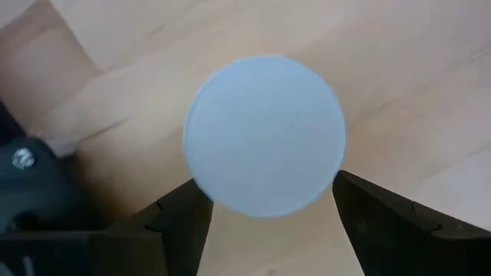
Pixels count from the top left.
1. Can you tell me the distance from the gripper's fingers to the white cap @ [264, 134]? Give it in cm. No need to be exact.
I'd put it at 5 cm.
